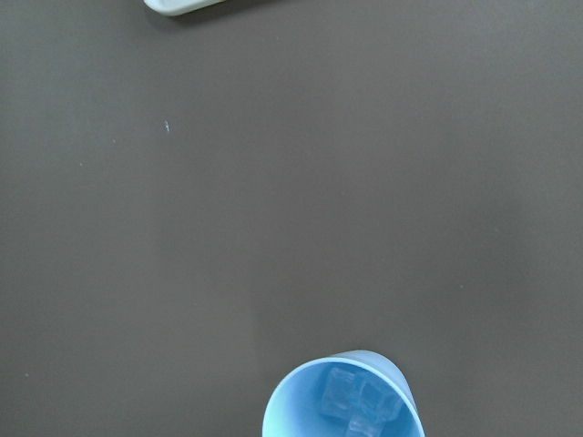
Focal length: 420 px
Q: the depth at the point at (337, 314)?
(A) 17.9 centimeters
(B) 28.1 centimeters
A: (B) 28.1 centimeters
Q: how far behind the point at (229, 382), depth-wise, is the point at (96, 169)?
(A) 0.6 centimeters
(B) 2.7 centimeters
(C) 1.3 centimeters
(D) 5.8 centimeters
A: (D) 5.8 centimeters
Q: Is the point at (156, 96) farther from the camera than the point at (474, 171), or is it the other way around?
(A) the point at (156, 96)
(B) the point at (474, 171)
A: (A) the point at (156, 96)
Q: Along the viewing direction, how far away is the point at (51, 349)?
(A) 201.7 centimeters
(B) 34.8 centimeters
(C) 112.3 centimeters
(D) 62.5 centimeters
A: (B) 34.8 centimeters
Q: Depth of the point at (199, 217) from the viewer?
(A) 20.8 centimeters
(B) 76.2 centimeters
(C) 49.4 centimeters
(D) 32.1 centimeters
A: (D) 32.1 centimeters
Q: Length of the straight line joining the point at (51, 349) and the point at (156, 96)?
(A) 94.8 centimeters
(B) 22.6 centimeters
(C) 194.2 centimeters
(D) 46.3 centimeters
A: (B) 22.6 centimeters
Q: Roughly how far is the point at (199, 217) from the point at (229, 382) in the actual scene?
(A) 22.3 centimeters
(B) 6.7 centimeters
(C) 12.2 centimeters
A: (C) 12.2 centimeters
